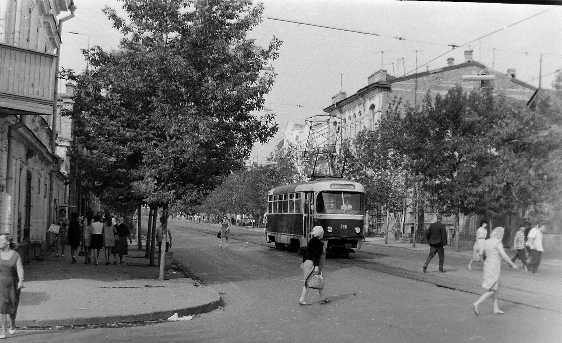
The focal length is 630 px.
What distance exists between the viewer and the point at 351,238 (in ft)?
81.9

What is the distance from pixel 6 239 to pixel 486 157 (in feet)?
83.1

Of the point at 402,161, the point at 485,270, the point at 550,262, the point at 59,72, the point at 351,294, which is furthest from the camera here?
the point at 402,161

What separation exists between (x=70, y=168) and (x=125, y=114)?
69.0ft

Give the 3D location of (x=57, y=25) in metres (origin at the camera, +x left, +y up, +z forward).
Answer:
(8.75, 5.70, 24.53)

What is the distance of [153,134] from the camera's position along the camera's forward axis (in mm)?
16703

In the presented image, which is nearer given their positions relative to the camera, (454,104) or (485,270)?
(485,270)

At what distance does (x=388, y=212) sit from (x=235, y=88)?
37.1 metres

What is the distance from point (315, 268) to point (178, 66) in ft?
20.6

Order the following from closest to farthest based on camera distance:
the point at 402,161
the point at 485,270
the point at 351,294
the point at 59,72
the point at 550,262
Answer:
the point at 485,270 → the point at 351,294 → the point at 59,72 → the point at 550,262 → the point at 402,161

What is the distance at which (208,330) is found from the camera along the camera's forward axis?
32.2 ft

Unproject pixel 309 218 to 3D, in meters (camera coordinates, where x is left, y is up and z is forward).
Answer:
(-1.17, -1.92, 25.88)

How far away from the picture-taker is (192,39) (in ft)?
52.6

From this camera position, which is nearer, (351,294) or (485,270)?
(485,270)

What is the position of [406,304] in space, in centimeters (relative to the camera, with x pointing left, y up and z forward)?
(-243, -259, 1216)

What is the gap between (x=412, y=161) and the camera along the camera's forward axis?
33.4 m

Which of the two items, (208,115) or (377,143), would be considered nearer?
(208,115)

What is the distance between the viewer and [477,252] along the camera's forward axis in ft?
41.9

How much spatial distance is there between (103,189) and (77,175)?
667 cm

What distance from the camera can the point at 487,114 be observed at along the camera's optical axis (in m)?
31.8

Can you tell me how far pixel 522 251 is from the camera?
70.8 feet

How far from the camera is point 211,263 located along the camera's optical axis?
23734mm

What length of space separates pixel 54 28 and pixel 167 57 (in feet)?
33.9
